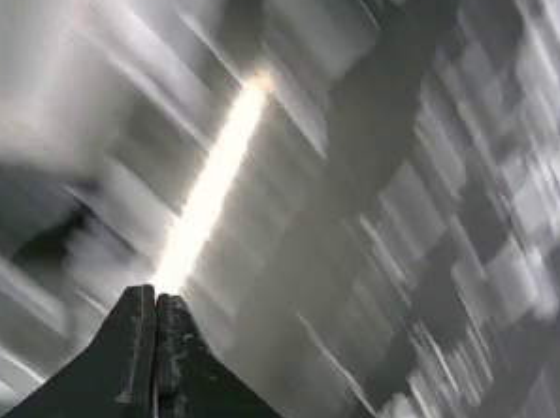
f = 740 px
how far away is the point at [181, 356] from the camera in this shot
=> It's about 4.1 in away.
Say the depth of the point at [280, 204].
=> 6.5 in, roughly.
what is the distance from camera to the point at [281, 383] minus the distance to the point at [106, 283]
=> The point at [281, 383] sits 1.5 in further back.
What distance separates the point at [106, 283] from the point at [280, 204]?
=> Looks like 1.6 in.
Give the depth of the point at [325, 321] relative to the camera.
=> Maybe 7.4 in.
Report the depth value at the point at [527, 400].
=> Estimated at 9.7 in.
